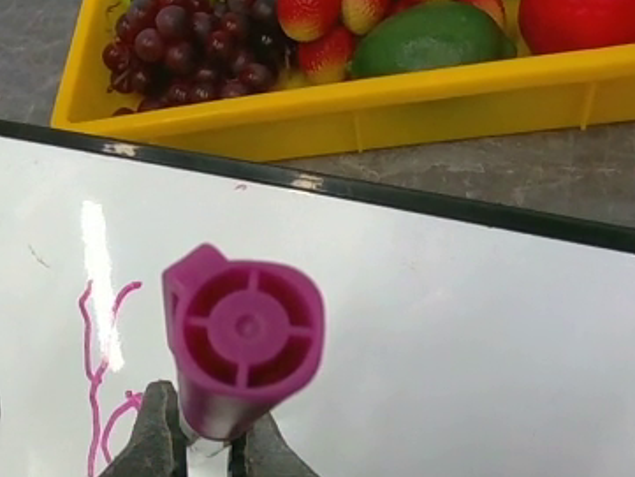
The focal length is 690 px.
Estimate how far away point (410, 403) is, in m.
0.183
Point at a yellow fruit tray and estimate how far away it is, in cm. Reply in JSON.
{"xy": [525, 94], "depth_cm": 36.8}
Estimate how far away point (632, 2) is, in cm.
35.7
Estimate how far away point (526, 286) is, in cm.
16.6
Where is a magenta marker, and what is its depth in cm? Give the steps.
Location: (243, 317)
Endpoints: (172, 347), (322, 332)
Span in pixels = sqrt((322 - 172)^2 + (347 - 332)^2) = 151 px
Actual span ≈ 1.4 cm
Distance = focal length * actual span / span in pixels = 690 * 1.4 / 151 = 6.4 cm
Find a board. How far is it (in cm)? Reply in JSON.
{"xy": [535, 372], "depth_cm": 16.7}
